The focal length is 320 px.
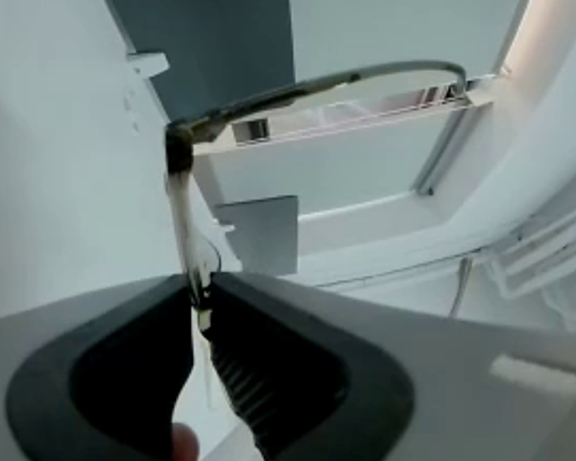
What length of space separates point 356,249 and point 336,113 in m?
0.791

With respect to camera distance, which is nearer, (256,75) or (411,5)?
(256,75)

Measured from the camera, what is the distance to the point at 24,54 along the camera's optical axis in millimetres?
171

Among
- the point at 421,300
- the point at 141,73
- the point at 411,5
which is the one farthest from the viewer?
the point at 421,300

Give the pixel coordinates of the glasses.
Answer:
[183,211]

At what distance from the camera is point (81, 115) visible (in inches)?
10.37

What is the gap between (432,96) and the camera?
3.305 ft

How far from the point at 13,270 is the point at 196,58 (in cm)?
37.0

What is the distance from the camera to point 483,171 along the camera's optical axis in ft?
3.885

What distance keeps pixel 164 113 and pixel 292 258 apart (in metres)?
0.827

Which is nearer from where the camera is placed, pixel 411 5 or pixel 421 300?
pixel 411 5

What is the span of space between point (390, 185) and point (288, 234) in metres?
0.649

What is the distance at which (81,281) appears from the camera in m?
0.261

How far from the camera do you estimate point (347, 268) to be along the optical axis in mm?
1967

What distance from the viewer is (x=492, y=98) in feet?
3.245

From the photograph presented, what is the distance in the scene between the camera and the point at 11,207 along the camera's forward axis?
0.572 ft

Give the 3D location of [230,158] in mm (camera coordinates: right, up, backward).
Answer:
(-181, 229, -1011)

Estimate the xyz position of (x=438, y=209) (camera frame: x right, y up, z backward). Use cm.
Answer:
(72.5, 7.4, -157.3)
